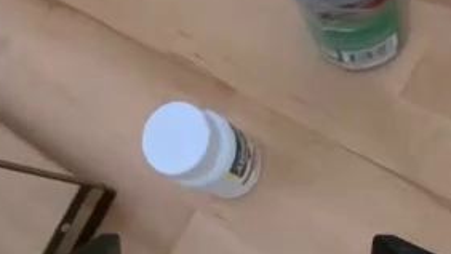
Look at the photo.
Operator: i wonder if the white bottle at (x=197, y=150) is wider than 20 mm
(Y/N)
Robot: Y
